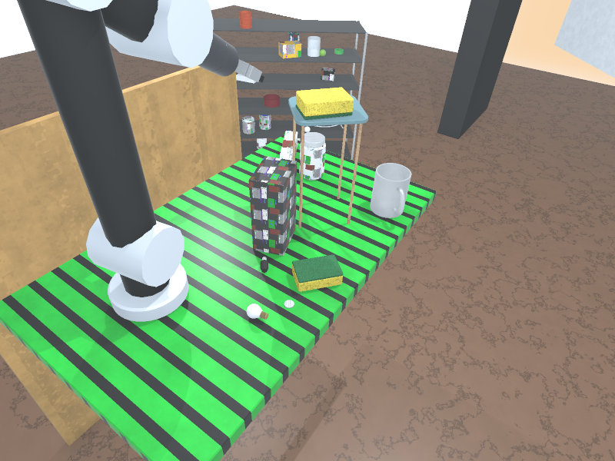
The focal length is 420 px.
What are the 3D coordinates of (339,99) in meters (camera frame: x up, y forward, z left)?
(0.246, 0.781, -0.060)

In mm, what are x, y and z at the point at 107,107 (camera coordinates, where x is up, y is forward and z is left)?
(155, 521, 251)

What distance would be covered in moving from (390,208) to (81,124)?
664mm

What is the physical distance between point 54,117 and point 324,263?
0.67 m

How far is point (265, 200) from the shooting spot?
795mm

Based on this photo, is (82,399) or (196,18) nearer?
(196,18)

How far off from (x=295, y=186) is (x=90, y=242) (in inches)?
15.52

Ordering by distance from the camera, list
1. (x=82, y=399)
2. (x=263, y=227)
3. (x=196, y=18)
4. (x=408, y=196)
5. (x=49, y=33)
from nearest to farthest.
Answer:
(x=49, y=33) < (x=196, y=18) < (x=82, y=399) < (x=263, y=227) < (x=408, y=196)

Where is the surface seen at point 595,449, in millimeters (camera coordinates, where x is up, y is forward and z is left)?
(-734, 1395, -966)

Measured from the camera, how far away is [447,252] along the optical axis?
213.4 centimetres

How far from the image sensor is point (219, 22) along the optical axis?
237.2cm

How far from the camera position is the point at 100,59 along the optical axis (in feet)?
1.61

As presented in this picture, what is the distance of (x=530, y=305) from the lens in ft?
6.16

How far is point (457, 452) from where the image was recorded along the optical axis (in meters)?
1.37

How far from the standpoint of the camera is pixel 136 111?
106.3 cm

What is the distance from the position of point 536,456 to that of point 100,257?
147.4 cm

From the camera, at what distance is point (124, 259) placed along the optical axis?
25.75 inches

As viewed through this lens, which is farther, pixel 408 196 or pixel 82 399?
pixel 408 196

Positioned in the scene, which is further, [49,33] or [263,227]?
[263,227]

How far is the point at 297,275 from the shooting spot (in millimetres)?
791

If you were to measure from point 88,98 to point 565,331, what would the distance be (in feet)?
6.41

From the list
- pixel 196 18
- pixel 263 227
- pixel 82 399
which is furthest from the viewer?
pixel 263 227

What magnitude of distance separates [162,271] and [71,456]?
1.03 m
